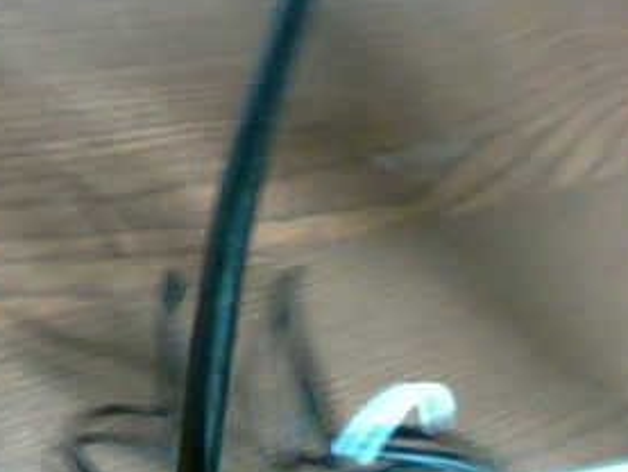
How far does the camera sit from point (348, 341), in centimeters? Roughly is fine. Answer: About 44 cm.
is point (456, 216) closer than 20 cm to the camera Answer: No.
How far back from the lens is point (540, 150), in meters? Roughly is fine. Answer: 0.58 m from the camera.
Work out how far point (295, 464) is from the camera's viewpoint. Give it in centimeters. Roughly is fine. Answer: It's about 40 cm away.
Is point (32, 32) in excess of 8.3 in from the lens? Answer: Yes.
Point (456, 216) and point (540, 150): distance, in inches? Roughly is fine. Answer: Roughly 4 in in a straight line.
